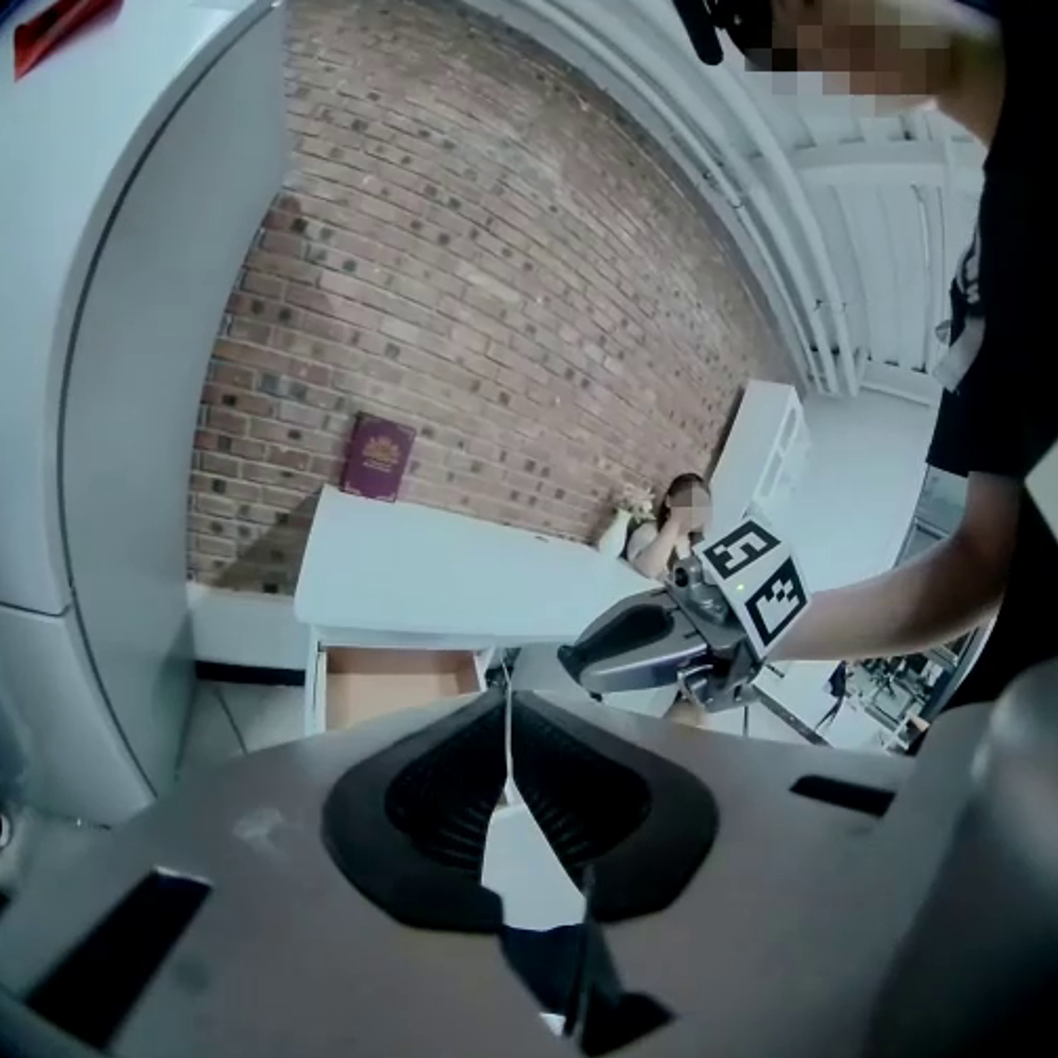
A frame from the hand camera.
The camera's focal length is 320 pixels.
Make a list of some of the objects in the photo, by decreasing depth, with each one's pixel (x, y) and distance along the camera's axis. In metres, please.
1. white shelf cabinet: [762, 463], 1.310 m
2. white vase: [613, 541], 1.270 m
3. dark red book: [379, 451], 0.800 m

